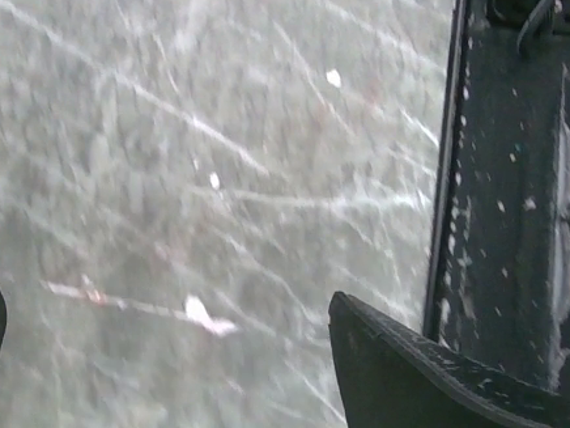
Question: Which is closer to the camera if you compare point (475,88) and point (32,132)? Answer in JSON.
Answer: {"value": "point (32,132)"}

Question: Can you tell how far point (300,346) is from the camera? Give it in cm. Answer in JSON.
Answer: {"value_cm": 32}

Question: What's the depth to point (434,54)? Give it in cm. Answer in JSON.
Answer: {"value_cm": 40}

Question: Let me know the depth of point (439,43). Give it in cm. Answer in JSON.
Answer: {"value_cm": 40}

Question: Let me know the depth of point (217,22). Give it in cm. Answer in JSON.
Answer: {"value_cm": 38}

